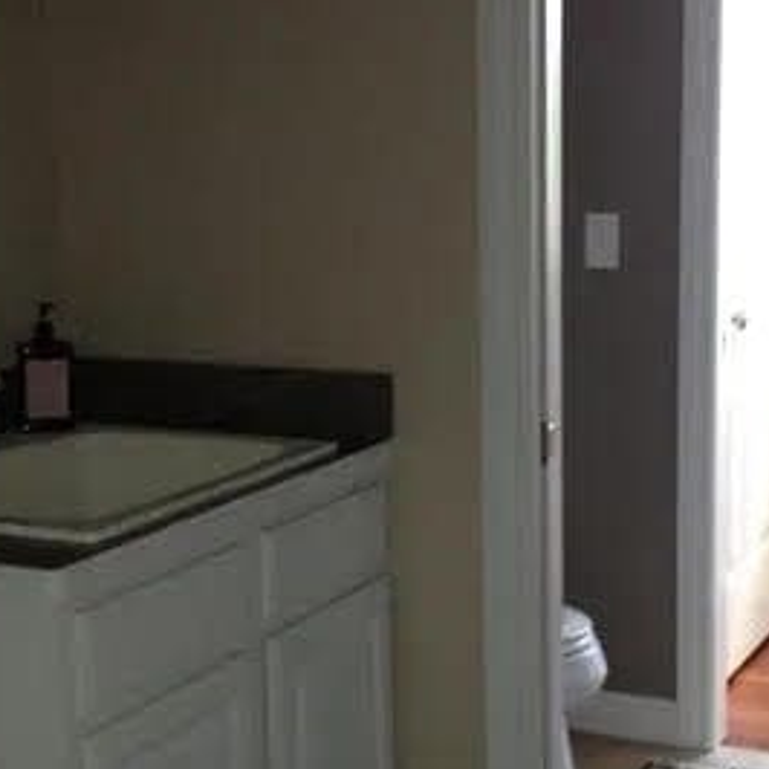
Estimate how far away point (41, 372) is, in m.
2.598
